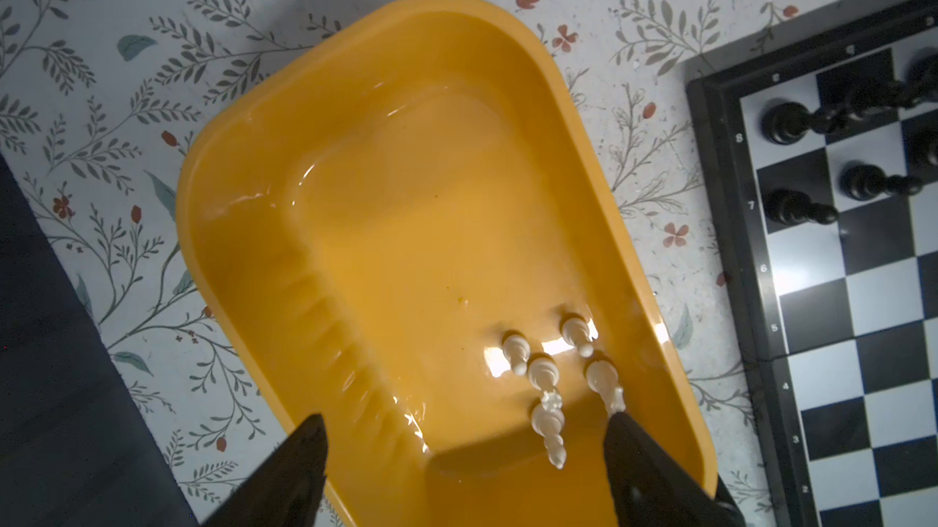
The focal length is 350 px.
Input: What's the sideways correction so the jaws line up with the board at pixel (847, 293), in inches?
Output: Right by 7.7 inches.
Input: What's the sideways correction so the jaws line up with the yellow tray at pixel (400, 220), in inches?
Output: Left by 1.4 inches.
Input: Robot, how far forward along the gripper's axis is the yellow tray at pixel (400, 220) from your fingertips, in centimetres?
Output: 12.0 centimetres.
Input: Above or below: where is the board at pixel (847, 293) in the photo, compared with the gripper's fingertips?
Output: Above.
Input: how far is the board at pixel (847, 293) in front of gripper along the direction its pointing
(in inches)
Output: 3.2 inches.
